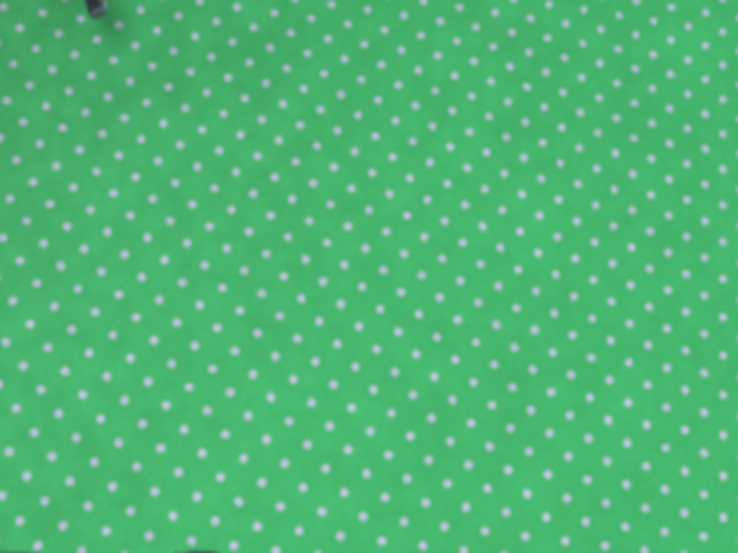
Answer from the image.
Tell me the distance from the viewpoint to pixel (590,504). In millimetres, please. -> ~278 mm
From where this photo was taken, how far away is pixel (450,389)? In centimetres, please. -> ~27.0 cm
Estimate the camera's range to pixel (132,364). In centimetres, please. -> ~24.2 cm
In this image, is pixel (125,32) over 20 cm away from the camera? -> yes
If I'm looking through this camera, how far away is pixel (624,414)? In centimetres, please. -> ~28.6 cm
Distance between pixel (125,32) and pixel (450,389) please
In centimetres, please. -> ~16.0 cm
